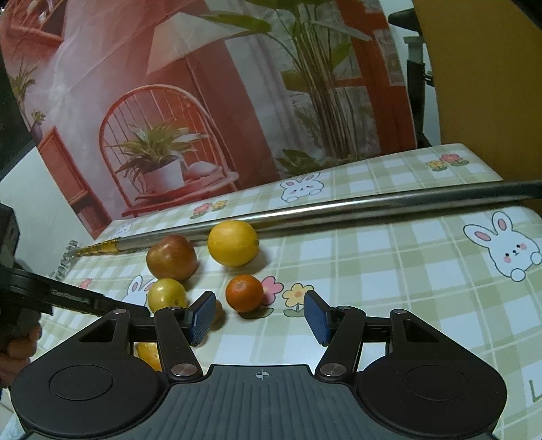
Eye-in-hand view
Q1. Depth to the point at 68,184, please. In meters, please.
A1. 0.766m

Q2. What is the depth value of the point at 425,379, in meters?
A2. 0.044m

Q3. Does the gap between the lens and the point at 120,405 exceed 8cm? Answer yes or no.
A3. no

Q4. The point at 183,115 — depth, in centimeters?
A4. 59.4cm

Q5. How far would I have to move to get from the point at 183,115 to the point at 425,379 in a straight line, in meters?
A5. 0.698m

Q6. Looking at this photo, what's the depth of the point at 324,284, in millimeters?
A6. 238mm

